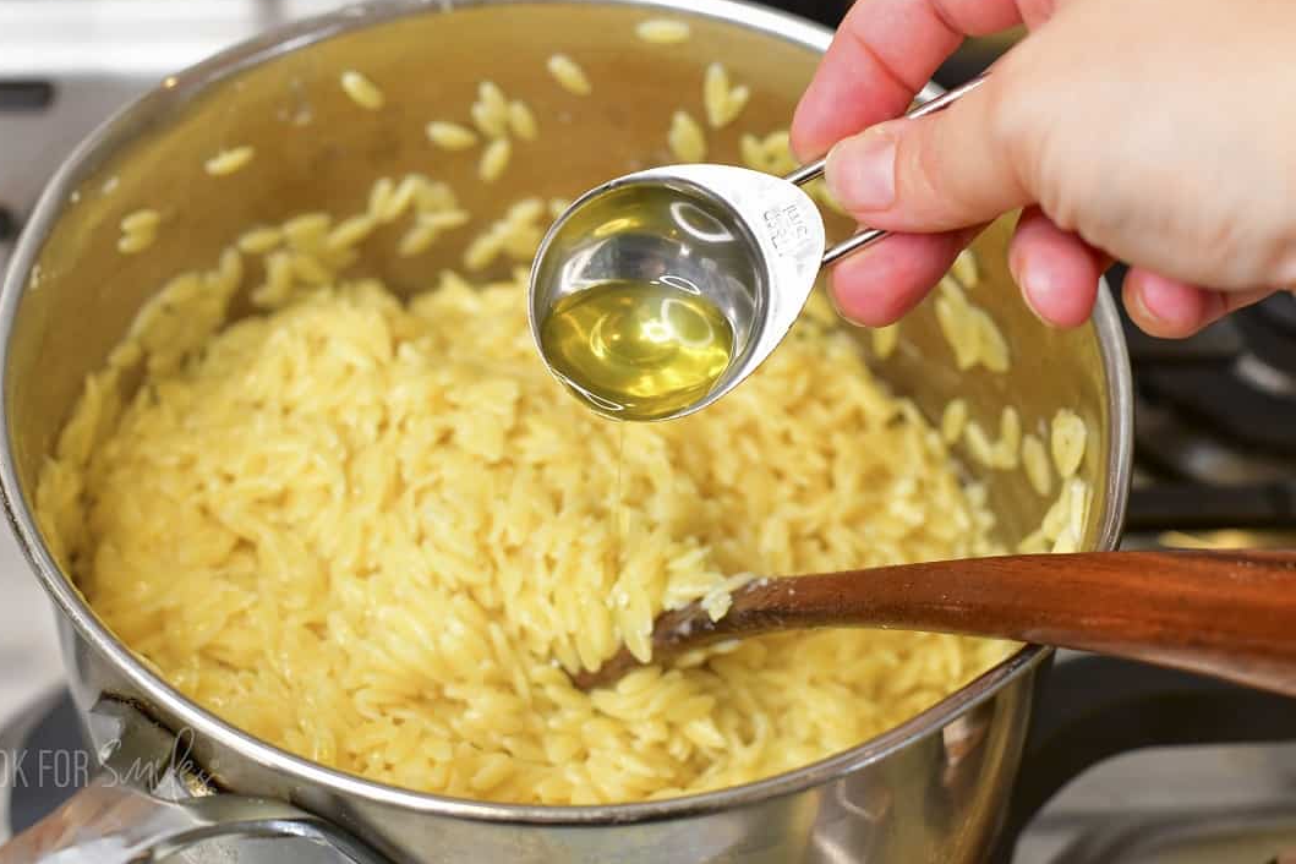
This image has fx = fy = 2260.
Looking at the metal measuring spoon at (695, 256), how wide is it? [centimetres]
3.7
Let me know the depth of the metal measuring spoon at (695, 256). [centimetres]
37.7
